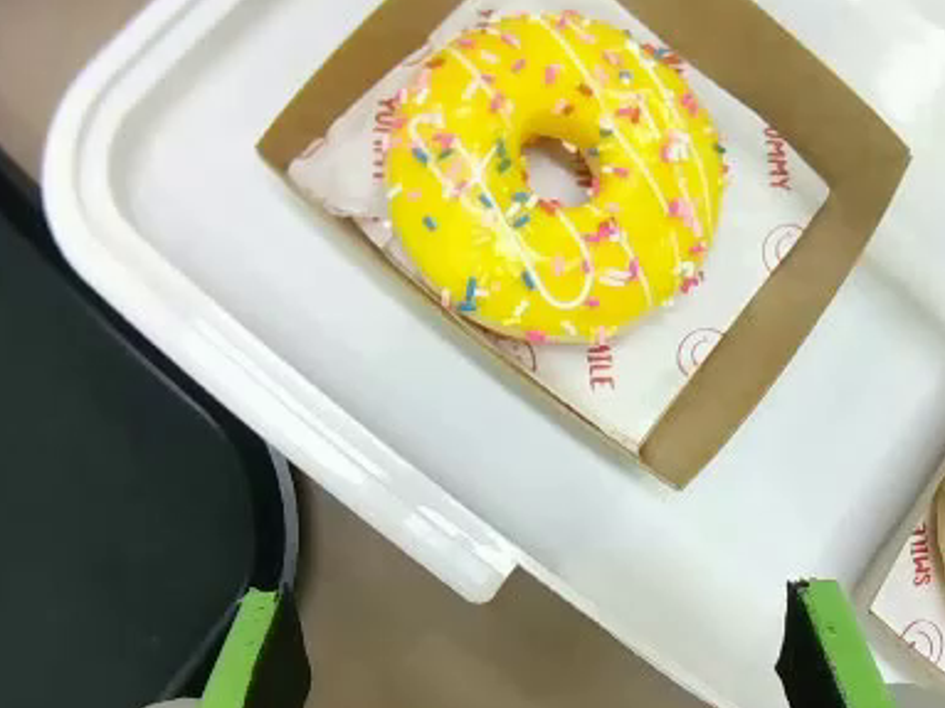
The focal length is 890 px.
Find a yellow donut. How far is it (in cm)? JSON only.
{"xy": [531, 267], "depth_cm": 22.1}
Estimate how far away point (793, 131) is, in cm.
27.1
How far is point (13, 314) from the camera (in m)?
0.222
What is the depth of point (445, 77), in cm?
22.1
